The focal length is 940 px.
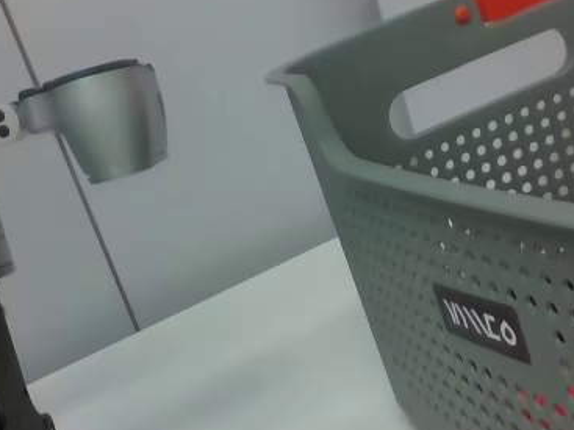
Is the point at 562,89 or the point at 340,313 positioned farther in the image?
the point at 340,313

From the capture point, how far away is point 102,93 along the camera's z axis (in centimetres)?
36.7

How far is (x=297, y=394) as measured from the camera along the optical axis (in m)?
0.578

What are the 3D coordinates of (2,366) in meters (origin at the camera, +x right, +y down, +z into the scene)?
(-0.112, 0.060, 0.364)

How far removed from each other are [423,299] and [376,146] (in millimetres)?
139

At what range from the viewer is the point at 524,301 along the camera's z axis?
0.315m

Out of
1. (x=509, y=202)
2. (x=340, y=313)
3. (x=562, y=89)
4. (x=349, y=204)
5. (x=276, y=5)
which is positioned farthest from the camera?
(x=276, y=5)

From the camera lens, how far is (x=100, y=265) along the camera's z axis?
81.0 cm

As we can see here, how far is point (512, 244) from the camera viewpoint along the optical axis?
0.306 m

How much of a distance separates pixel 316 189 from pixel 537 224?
58.6cm

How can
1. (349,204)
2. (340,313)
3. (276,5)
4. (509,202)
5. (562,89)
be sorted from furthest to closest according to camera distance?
(276,5) > (340,313) > (562,89) > (349,204) > (509,202)

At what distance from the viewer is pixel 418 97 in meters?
0.818

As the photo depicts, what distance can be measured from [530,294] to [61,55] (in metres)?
0.541

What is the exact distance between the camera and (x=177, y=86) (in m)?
0.798

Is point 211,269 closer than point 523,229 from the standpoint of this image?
No

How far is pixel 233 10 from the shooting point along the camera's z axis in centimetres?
79.9

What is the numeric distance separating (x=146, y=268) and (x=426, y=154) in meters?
0.366

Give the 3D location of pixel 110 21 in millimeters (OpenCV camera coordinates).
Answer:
(-143, -156, 768)

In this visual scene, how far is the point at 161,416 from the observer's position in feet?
2.002

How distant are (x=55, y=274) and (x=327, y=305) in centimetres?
25.0

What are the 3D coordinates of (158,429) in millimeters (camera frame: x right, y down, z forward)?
(-82, 137, 595)

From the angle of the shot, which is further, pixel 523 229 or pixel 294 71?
pixel 294 71

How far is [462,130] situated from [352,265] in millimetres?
117
